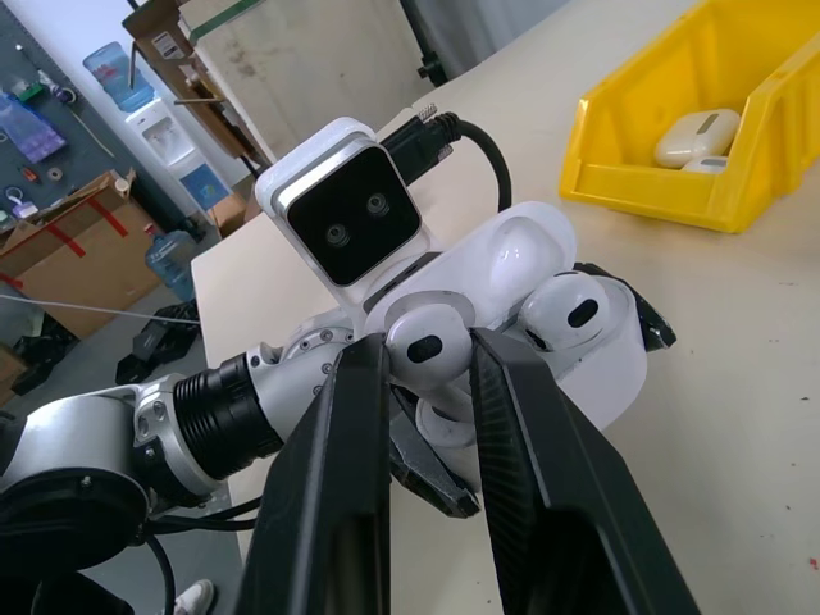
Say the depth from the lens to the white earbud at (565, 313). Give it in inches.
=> 5 in
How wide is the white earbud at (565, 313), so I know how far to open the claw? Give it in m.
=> 0.02 m
